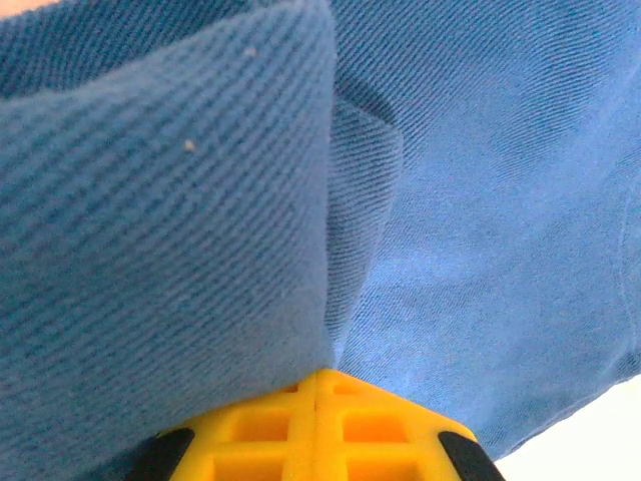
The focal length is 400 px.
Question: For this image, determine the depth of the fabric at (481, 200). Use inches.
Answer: 5.2 in

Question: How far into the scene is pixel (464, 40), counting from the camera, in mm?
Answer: 91 mm

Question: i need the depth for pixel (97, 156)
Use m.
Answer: 0.043 m

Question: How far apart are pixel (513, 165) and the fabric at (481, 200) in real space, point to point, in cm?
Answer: 1.5 cm

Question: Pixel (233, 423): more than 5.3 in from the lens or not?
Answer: no

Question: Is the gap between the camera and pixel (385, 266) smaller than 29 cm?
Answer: yes

